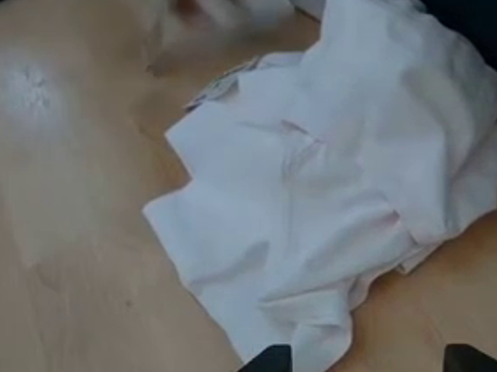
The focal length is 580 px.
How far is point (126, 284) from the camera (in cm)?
25.9
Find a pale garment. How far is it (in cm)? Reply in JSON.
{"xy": [344, 180], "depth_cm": 21.3}
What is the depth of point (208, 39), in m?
0.380
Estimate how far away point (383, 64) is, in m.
0.202
